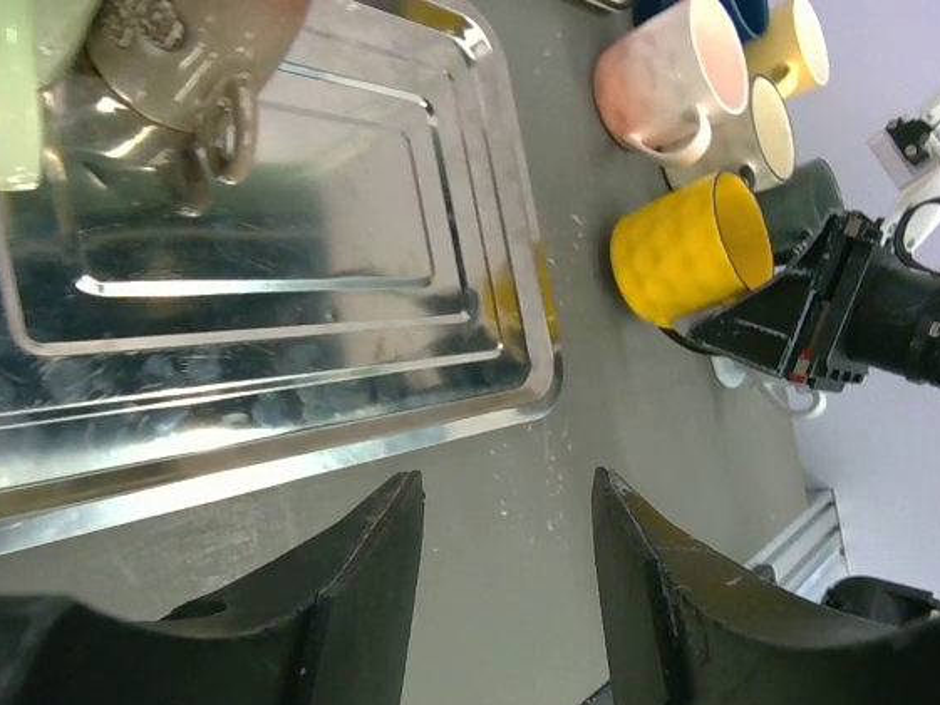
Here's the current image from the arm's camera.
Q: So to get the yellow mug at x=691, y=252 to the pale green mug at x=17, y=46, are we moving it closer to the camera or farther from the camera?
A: Closer.
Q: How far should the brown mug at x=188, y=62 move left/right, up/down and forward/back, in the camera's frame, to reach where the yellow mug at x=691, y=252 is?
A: 0.236 m right / 0.028 m down / 0.182 m forward.
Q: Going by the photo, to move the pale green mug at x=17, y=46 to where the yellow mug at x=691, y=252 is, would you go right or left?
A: Right.
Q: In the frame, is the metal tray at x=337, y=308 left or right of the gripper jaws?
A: Left.
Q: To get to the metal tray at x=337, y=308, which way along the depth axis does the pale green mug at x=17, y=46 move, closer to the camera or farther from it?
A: Farther.
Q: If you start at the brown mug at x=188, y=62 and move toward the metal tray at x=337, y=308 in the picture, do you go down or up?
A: Down.
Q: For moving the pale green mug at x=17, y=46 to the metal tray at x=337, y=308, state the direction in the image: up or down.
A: Down.
